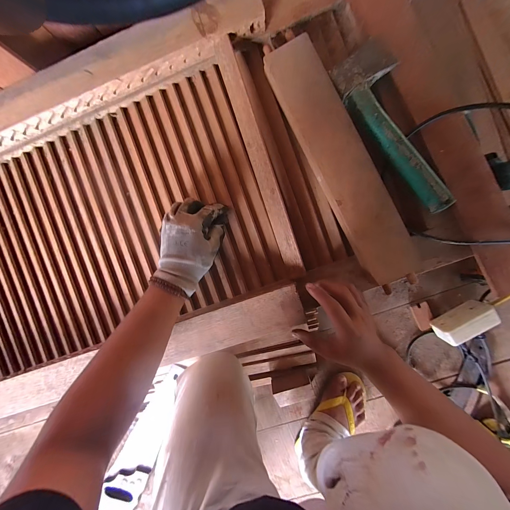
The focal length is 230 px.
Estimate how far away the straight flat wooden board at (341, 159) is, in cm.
33.1
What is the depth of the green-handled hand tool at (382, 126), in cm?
32.6
